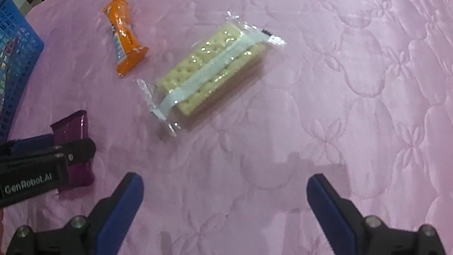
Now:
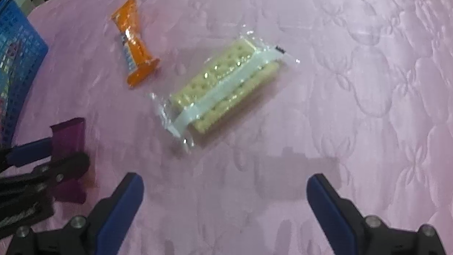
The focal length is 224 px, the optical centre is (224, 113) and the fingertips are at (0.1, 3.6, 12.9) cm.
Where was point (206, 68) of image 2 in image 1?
[192, 53]
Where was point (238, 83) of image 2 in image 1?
[223, 65]
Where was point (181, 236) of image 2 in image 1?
[166, 223]
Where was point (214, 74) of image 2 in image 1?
[200, 57]
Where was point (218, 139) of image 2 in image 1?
[203, 122]
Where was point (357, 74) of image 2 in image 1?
[347, 56]
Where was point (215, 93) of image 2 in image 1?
[200, 75]
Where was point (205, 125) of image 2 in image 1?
[190, 107]
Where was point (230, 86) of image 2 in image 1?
[215, 68]
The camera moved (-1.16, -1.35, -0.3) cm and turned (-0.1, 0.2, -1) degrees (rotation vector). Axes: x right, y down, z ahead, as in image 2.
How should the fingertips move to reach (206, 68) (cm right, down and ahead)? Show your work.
Match in image 1: (192, 53)
Lens distortion: too large to triangulate
Estimated depth: about 18.5 cm
Right of the camera = (x - centre x) * depth / focal length = (206 - 224) * 18.5 / 224 = -1.5 cm
Down from the camera = (y - centre y) * depth / focal length = (68 - 113) * 18.5 / 224 = -3.7 cm
Offset = (right, down, depth) - fingertips = (-1.5, -3.7, 18.5) - (0.1, 3.6, 12.9) = (-1.6, -7.3, 5.6) cm
Between the fingers? no
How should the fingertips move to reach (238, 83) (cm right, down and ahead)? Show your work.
Match in image 1: (223, 65)
Lens distortion: too large to triangulate
Estimated depth: about 17.1 cm
Right of the camera = (x - centre x) * depth / focal length = (238 - 224) * 17.1 / 224 = 1.1 cm
Down from the camera = (y - centre y) * depth / focal length = (83 - 113) * 17.1 / 224 = -2.3 cm
Offset = (right, down, depth) - fingertips = (1.1, -2.3, 17.1) - (0.1, 3.6, 12.9) = (1.0, -5.9, 4.2) cm
Between the fingers? no
